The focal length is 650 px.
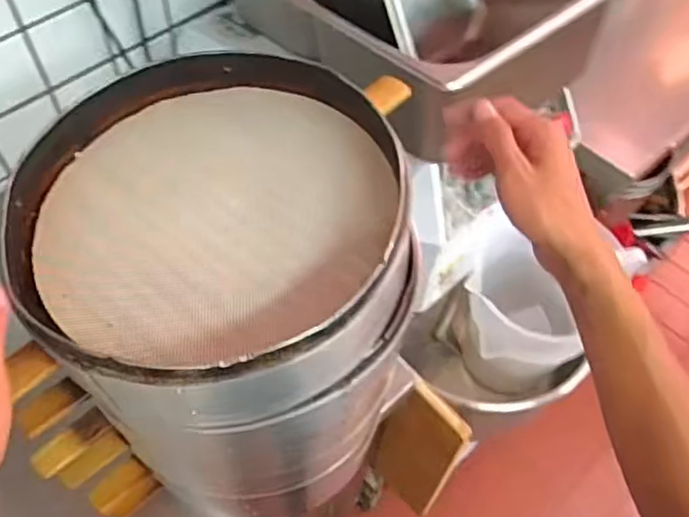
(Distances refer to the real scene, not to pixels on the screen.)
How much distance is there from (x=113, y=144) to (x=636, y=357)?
41.7 cm

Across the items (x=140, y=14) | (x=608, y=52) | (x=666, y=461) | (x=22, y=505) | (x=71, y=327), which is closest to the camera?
(x=666, y=461)

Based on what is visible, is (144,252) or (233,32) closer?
(144,252)

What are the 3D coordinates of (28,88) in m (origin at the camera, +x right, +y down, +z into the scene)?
(-0.425, -0.228, 0.862)

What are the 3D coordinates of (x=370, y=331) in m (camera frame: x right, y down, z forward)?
(0.018, 0.051, 0.454)

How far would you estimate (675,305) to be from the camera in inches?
72.27

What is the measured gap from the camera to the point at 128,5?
0.863 m

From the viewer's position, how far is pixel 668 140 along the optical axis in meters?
1.323

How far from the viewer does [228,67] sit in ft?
1.783

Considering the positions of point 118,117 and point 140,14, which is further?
point 140,14

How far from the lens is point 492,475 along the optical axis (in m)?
1.529

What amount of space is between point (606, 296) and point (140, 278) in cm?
31.2

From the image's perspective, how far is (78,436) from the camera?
1.721 ft

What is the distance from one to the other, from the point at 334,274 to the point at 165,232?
0.132m

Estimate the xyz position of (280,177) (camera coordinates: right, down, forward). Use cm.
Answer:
(-5.0, -6.2, 49.7)

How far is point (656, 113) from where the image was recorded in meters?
1.363

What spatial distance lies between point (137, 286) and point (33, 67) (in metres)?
0.547

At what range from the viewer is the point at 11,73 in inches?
32.65

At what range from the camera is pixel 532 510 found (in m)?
1.493

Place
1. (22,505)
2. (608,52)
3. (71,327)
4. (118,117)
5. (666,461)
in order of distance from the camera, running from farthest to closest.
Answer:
(608,52), (22,505), (118,117), (71,327), (666,461)

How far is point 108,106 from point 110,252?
0.453 ft

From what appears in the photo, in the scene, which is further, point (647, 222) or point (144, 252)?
point (647, 222)

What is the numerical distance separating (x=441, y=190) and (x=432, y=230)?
48 mm
